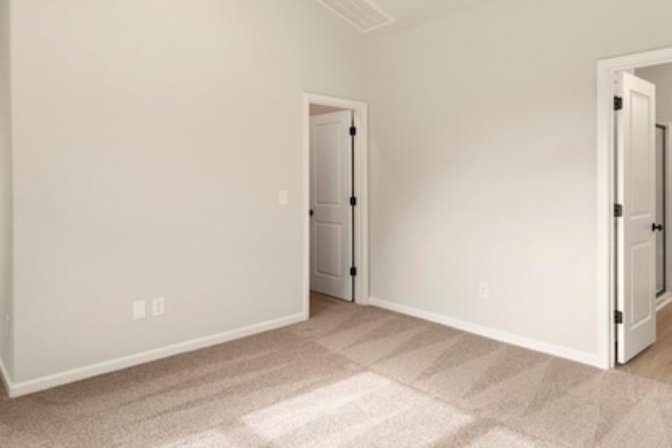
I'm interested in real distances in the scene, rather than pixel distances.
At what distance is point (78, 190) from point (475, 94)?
3196 millimetres

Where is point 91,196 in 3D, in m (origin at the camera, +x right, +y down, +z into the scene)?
(-1.66, -0.19, 3.16)

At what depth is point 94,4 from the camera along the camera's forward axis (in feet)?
10.0

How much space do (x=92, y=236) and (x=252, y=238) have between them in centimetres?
130

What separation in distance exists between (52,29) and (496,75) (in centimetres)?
330

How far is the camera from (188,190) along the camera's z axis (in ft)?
12.0

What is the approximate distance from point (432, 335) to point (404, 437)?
168 centimetres

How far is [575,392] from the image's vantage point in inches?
123

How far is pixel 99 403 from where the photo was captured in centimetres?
289

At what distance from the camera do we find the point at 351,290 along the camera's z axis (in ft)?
17.2

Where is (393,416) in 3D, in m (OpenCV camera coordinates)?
(0.32, 1.07, 2.78)

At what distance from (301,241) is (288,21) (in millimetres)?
2032

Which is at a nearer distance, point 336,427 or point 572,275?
point 336,427

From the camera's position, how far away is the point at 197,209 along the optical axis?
3.72 metres

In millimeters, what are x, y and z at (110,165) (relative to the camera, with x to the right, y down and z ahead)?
(-1563, -407, 3219)

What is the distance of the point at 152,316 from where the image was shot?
3.54 meters

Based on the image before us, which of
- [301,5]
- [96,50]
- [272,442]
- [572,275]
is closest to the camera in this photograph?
[272,442]

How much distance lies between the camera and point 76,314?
318cm

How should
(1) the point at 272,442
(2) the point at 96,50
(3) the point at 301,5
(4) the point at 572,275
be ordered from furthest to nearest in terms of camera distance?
1. (3) the point at 301,5
2. (4) the point at 572,275
3. (2) the point at 96,50
4. (1) the point at 272,442

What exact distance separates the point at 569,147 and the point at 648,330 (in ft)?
5.23

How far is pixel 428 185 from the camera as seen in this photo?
4494 mm

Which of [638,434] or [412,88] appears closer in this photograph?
[638,434]
